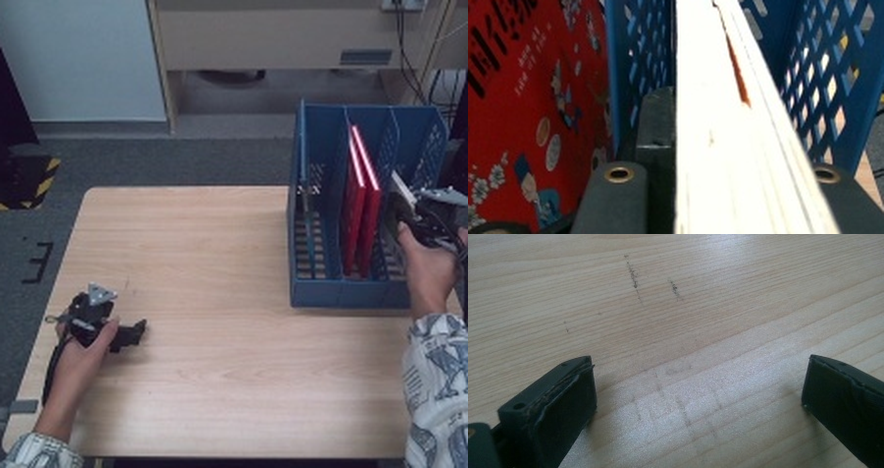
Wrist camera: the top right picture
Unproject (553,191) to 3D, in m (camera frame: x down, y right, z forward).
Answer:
(0.030, -0.050, 0.148)

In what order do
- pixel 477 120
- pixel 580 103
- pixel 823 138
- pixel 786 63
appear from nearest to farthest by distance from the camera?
pixel 477 120 < pixel 823 138 < pixel 580 103 < pixel 786 63

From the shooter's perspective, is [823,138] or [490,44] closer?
[490,44]

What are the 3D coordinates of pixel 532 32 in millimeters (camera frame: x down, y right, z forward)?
(-33, -55, 136)

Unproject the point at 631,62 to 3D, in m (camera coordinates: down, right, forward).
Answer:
(-0.020, -0.016, 0.130)

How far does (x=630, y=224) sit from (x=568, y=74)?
0.118m

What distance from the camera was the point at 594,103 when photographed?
20.1cm

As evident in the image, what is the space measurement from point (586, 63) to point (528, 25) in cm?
5.9

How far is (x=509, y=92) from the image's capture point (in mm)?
120

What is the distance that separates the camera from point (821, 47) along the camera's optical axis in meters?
0.168

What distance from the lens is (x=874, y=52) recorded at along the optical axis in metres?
0.111

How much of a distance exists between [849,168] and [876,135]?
1045 millimetres

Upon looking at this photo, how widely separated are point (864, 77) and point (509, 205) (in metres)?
0.123

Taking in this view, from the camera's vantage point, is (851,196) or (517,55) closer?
(851,196)

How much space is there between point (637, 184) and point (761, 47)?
7.77 inches

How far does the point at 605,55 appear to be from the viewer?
8.80 inches

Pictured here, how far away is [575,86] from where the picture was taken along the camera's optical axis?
0.176 metres

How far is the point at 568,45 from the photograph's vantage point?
169 millimetres

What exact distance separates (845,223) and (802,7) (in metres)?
0.164

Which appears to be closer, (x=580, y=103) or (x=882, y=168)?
(x=580, y=103)

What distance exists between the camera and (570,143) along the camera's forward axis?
167mm

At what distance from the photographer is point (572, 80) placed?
171mm

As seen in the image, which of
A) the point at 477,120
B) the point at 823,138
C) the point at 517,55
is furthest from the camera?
the point at 823,138
